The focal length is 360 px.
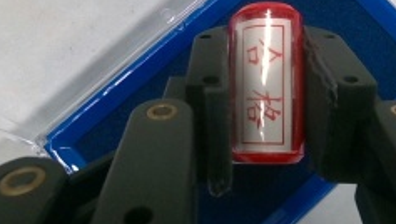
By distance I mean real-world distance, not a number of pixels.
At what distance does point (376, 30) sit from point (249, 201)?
0.260ft

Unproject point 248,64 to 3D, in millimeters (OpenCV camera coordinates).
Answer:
(15, -14, 105)

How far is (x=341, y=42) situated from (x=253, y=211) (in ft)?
0.22

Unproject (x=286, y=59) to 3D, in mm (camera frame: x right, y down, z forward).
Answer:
(26, -15, 103)

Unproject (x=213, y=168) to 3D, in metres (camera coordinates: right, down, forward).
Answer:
(0.004, 0.014, 0.091)

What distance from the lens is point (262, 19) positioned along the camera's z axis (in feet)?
0.34

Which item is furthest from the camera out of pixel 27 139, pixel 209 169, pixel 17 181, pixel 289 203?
pixel 27 139

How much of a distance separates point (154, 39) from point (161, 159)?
8.0 centimetres

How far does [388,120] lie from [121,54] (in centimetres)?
11.2

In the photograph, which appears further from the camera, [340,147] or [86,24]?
[86,24]

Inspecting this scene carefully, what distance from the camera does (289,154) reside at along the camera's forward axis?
0.10 metres

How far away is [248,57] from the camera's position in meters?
0.10

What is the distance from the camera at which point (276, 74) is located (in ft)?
0.34

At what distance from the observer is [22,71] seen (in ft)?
0.52

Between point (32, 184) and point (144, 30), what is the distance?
10.1 centimetres

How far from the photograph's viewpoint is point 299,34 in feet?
0.35

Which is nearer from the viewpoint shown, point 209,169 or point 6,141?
point 209,169

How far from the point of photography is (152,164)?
0.219ft

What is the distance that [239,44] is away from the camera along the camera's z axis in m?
0.11

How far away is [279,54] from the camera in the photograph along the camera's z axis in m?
0.10

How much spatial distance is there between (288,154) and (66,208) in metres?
0.06

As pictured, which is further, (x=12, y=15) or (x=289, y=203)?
(x=12, y=15)

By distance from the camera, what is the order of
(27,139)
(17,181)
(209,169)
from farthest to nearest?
1. (27,139)
2. (209,169)
3. (17,181)
